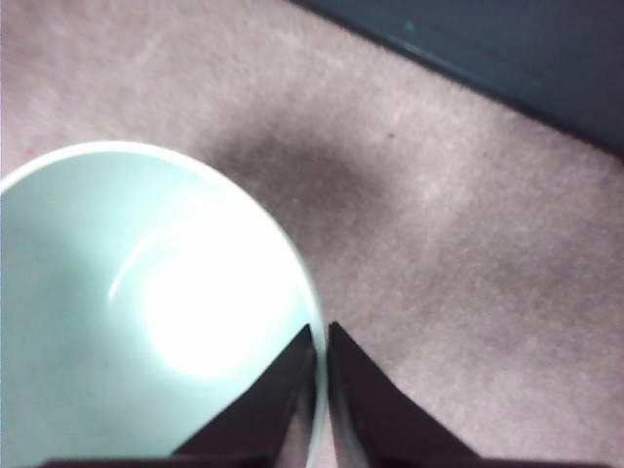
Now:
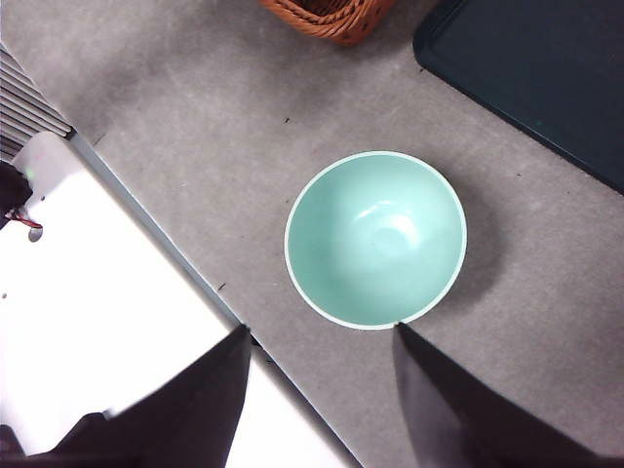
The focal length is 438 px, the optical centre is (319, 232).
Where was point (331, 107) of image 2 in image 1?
[41, 61]
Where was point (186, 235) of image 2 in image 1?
out of view
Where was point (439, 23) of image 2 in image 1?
out of view
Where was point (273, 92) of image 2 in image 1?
out of view
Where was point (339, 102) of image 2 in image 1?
[52, 48]
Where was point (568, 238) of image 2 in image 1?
[498, 243]
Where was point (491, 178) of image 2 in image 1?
[346, 151]
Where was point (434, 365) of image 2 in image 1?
on the gripper
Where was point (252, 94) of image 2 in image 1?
out of view
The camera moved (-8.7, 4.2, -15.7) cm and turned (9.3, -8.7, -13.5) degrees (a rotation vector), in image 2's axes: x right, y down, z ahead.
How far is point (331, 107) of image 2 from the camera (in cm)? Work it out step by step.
Same point in image 1: (41, 61)
Lens distortion: small
With the camera's turn undone = (41, 61) rotated by (-9.3, 8.7, 13.5) degrees = (171, 102)
Disparity in x = 171 − 331 = -160 px
Pixels from centre = 171 − 319 = -148 px
Depth = (focal length × move right − pixels from centre × move ahead) / disparity = (438 × (-8.7) − (-148) × (-15.7)) / (-160) = (-3810.6 − 2323.6) / (-160) = -6134.2 / (-160) = 38.3 cm
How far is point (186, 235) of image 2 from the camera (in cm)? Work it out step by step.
Same point in image 1: out of view, so can't triangulate
Depth ≈ 39.7 cm
